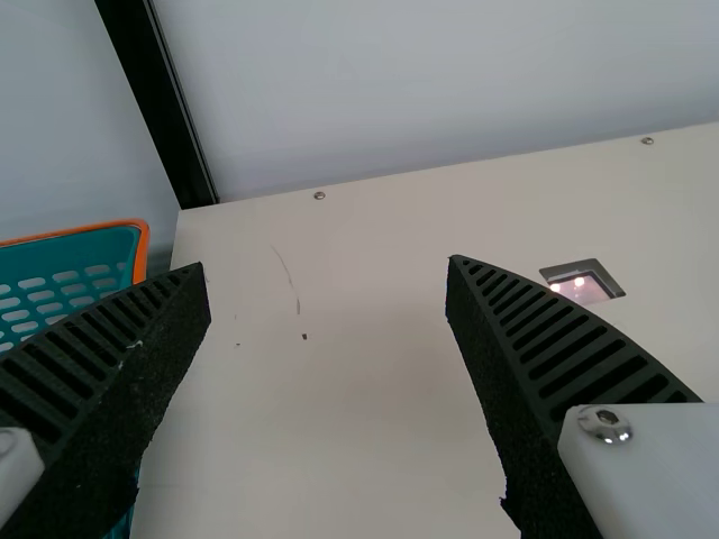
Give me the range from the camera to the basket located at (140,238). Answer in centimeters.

~37.6 centimetres

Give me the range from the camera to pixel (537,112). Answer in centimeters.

~54.3 centimetres

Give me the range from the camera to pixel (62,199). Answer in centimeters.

~50.6 centimetres

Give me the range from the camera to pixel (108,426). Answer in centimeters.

~8.2 centimetres

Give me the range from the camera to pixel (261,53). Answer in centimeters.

~44.7 centimetres

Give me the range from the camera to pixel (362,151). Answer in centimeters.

~53.6 centimetres

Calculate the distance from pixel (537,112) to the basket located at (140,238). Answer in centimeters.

~47.3 centimetres

